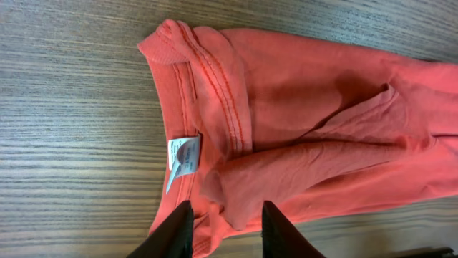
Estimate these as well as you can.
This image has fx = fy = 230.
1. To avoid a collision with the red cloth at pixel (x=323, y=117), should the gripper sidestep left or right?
Left.
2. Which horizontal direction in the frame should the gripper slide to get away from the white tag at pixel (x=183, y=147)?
Right.
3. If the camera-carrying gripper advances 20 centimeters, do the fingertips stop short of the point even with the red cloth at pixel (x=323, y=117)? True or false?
False.
